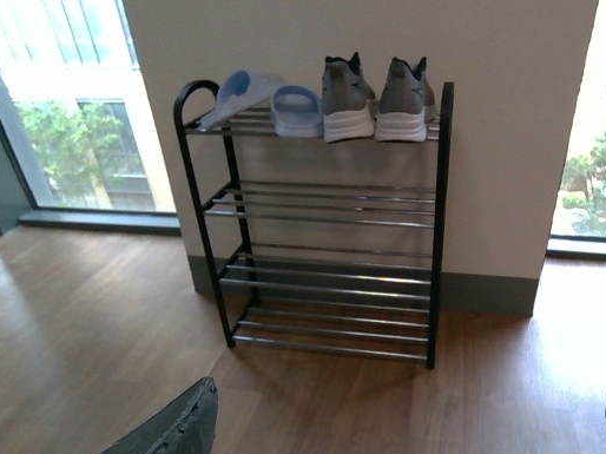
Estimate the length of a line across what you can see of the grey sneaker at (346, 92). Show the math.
Physical size ≈ 11.7 cm
Edges: (344, 60), (351, 136)
Apparent size = sqrt((351 - 344)^2 + (136 - 60)^2) = 76 px
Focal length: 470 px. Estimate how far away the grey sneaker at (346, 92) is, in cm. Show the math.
Depth = focal length * physical size / apparent size = 470 * 11.7 / 76 = 72.4 cm
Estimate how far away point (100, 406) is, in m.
0.967
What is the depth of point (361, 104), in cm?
75.3
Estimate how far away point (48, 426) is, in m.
0.926
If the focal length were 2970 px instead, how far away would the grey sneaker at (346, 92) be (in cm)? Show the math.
Depth = focal length * physical size / apparent size = 2970 * 11.7 / 76 = 457.2 cm
